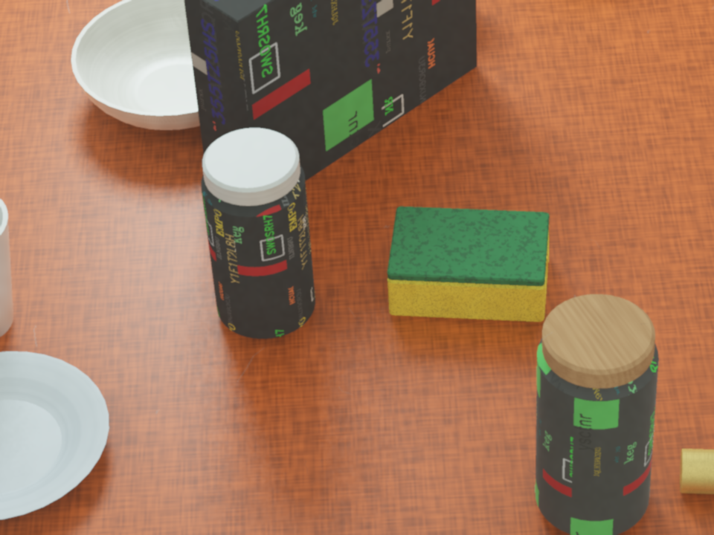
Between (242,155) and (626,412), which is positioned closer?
(626,412)

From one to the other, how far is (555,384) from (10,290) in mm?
403

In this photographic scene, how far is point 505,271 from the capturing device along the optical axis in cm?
142.7

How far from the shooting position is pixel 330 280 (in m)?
1.485

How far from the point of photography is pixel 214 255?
4.623 feet

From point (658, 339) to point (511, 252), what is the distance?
0.110 metres

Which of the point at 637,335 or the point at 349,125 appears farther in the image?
the point at 349,125

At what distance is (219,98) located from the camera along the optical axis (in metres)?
1.491

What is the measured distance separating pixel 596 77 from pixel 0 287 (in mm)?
474

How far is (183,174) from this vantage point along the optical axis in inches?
61.78

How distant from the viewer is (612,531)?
4.288ft

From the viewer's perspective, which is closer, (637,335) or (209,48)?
(637,335)

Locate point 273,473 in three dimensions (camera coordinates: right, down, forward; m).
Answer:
(-0.051, 0.127, 1.365)

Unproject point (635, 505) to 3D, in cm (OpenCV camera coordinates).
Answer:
(16.3, 14.0, 130.2)

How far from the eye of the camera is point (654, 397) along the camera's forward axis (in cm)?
125.4

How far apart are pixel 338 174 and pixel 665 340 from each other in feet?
0.895

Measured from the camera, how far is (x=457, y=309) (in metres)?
1.446
